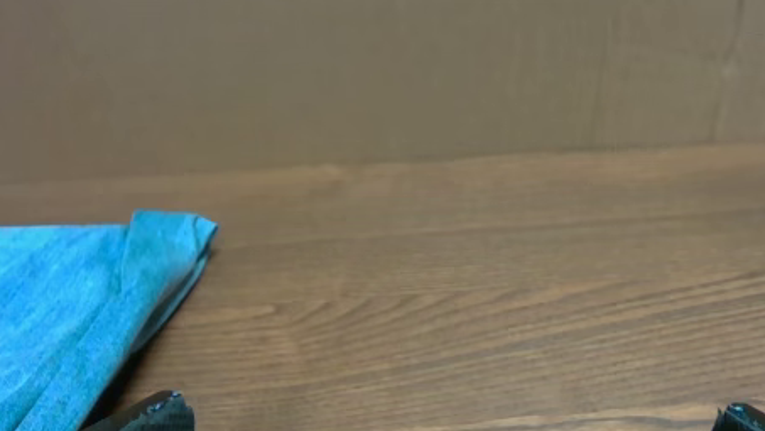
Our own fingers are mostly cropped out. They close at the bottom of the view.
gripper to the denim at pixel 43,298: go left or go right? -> left
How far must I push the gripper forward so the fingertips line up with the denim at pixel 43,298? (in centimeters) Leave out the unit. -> 22.5
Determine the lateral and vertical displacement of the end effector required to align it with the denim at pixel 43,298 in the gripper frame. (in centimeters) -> left 26.7; down 12.2
